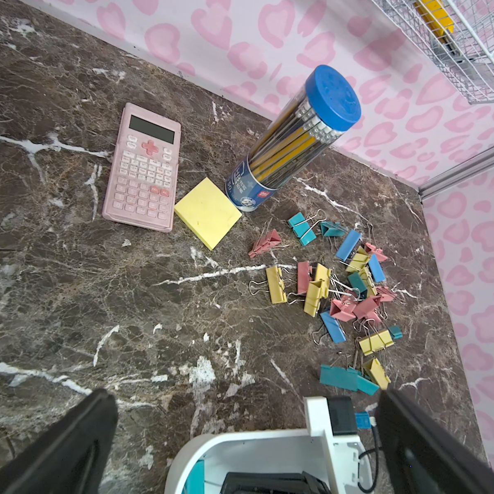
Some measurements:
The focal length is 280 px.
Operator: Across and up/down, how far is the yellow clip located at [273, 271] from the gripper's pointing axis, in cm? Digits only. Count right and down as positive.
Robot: [+4.1, +13.3]
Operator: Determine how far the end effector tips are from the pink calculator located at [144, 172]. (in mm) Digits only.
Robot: 323
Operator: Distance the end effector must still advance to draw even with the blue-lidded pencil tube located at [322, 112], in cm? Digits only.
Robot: 24.2
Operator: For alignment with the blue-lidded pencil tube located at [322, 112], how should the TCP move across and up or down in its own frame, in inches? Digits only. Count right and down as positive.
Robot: [+3.0, -3.0]
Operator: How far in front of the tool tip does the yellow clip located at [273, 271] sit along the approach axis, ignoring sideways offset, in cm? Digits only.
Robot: 29.4
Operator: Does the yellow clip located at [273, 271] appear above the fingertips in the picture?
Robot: yes
